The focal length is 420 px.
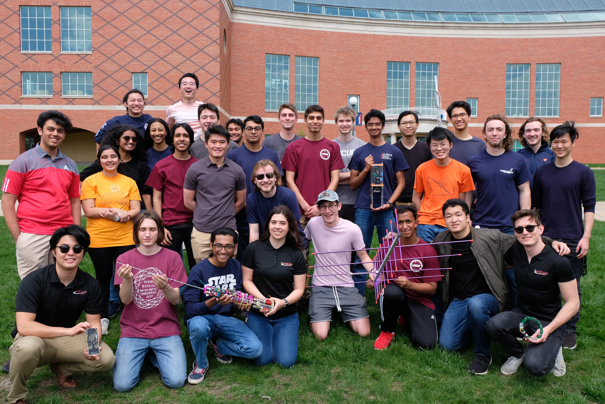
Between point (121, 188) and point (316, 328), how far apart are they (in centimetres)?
294

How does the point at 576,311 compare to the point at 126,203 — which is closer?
the point at 576,311

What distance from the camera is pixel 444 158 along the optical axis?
17.6 ft

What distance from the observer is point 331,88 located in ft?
127

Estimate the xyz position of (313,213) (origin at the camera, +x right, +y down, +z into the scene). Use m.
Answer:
(0.15, 0.16, 5.79)

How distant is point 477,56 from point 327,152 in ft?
131

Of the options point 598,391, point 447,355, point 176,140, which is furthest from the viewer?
point 176,140

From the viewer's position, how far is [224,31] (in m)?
32.4

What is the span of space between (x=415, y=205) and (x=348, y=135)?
171 centimetres

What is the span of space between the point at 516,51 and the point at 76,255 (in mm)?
45006

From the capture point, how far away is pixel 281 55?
37305 mm

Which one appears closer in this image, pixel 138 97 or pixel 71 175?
pixel 71 175

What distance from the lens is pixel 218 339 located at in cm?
464

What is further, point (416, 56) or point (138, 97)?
point (416, 56)

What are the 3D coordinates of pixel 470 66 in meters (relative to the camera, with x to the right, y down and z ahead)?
(15.91, -12.80, 40.17)

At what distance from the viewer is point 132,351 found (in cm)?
416

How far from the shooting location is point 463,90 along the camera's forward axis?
40.5 metres

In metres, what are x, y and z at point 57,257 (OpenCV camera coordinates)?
(-2.27, 0.51, 3.91)

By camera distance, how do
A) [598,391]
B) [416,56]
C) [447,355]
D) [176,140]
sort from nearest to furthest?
[598,391] → [447,355] → [176,140] → [416,56]

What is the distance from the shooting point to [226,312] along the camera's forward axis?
4.70 metres

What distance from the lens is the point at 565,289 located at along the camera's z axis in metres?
4.07

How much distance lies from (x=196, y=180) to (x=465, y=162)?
12.0 ft

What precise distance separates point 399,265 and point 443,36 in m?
40.1
